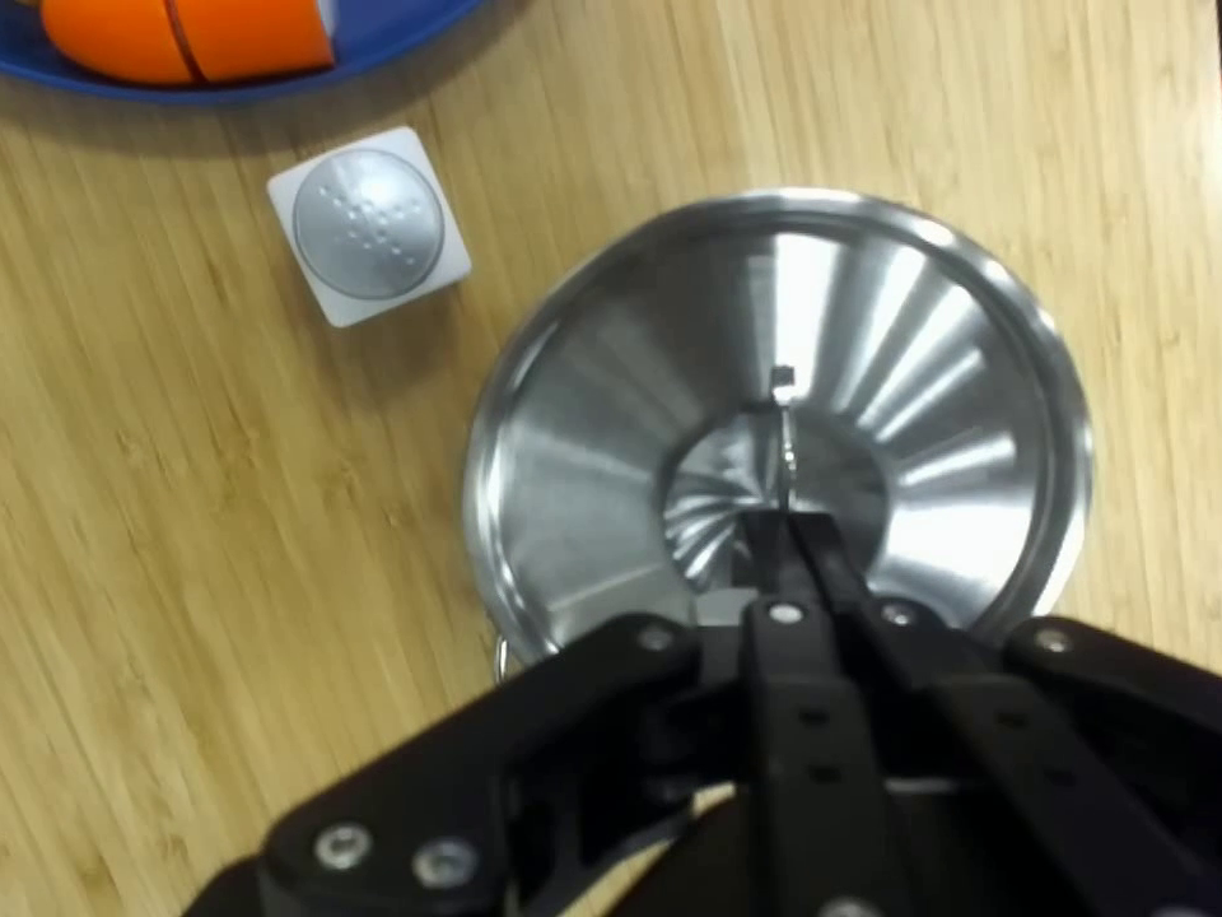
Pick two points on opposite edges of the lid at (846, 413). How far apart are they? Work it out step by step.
Physical size ≈ 11.5 cm
Edge pixels: (469, 439), (1084, 397)
Apparent size = √((1084 − 469)² + (439 − 397)²) = 616 px
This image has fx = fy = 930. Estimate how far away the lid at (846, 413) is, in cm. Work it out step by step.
Distance from the camera = focal length × physical size / apparent size = 930 × 11.5 / 616 = 17.4 cm
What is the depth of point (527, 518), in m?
0.18
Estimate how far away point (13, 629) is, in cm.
26.8
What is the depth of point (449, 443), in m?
0.28
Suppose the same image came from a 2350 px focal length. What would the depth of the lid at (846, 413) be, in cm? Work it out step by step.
Distance from the camera = focal length × physical size / apparent size = 2350 × 11.5 / 616 = 43.9 cm
